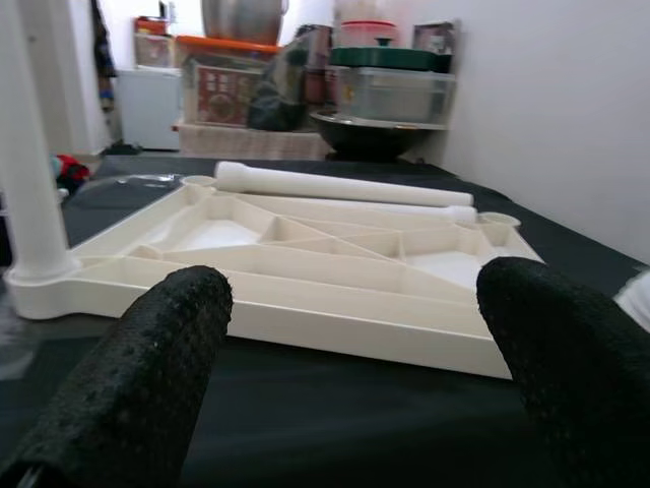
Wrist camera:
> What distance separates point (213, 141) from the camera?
From the lens, point (213, 141) is about 127.6 cm away.
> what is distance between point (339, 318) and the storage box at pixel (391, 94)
The storage box at pixel (391, 94) lies at a distance from point (339, 318) of about 83.9 cm.
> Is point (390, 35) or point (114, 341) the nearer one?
In the depth comparison of point (390, 35) and point (114, 341), the closer one is point (114, 341).
